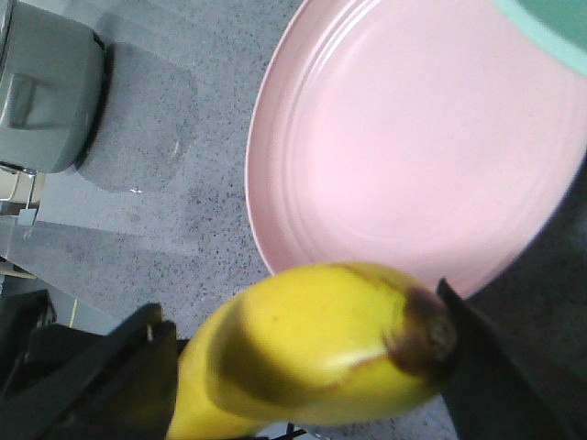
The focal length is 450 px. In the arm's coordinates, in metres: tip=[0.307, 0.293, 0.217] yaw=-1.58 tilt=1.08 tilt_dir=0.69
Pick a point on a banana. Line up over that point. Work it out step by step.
Banana: pixel (325, 344)
Where the gripper would land: (302, 333)
Offset right in the image: about 0.025 m
Offset up in the image: about -0.006 m
Image right, in the arm's axes = (cos(yaw), sin(yaw)) = (cos(-1.58), sin(-1.58)) = (-0.009, -1.000)
Image up, in the arm's axes = (-sin(yaw), cos(yaw)) = (1.000, -0.009)
Move = offset right * image right + offset up * image up = 0.025 * (-0.009, -1.000) + (-0.006) * (1.000, -0.009) = (-0.006, -0.025) m
Target = tip + move = (0.307, 0.293) + (-0.006, -0.025) = (0.301, 0.268) m
Distance to move = sqrt((-0.006)^2 + (-0.025)^2) = 0.026 m
Lined up before the move (within 0.02 m)? 0.026 >= 0.02, so no
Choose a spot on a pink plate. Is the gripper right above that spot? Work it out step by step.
Pink plate: pixel (418, 135)
Where the gripper would land: (302, 333)
Offset right in the image: about -0.017 m (measured in the arm's xy plane; from this camera angle, the point appears right of the landing spot)
Offset up in the image: about 0.100 m
Image right, in the arm's axes = (cos(yaw), sin(yaw)) = (cos(-1.58), sin(-1.58)) = (-0.009, -1.000)
Image up, in the arm's axes = (-sin(yaw), cos(yaw)) = (1.000, -0.009)
Move = offset right * image right + offset up * image up = -0.017 * (-0.009, -1.000) + 0.100 * (1.000, -0.009) = (0.100, 0.016) m
Target = tip + move = (0.307, 0.293) + (0.100, 0.016) = (0.407, 0.309) m
Distance to move = sqrt(0.100^2 + 0.016^2) = 0.101 m
Lined up (within 0.02 m)? 0.101 >= 0.02, so no
